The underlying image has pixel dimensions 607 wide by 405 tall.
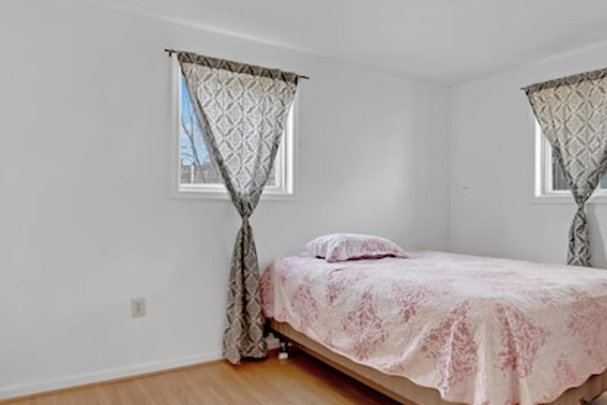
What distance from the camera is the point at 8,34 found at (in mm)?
2466

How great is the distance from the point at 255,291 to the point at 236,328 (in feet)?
0.90

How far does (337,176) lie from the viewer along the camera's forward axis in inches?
140

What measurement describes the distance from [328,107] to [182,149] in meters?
1.26

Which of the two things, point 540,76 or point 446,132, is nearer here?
point 540,76

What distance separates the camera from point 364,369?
219cm

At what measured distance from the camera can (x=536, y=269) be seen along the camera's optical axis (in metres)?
2.42

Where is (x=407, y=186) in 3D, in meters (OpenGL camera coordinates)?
(1.00, 0.15, -3.97)

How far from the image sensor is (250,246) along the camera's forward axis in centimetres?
300

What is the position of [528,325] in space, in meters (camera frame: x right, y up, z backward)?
(0.89, -0.49, -1.61)

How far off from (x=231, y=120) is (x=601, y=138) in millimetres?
2699

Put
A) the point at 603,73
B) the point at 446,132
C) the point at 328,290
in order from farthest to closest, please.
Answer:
the point at 446,132
the point at 603,73
the point at 328,290

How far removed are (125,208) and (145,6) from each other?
1269 millimetres

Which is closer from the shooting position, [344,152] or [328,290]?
[328,290]

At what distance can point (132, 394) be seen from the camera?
247cm

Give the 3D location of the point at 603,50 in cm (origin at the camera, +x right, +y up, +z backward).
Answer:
(225, 114, -304)

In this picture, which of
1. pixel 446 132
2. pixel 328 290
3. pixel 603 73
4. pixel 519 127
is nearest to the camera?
pixel 328 290

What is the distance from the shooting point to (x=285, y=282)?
287 cm

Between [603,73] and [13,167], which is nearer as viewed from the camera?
[13,167]

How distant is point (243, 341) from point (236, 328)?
0.11 m

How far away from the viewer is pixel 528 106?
11.6 feet

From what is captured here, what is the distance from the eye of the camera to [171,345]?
286 cm

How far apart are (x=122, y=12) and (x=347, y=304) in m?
2.30
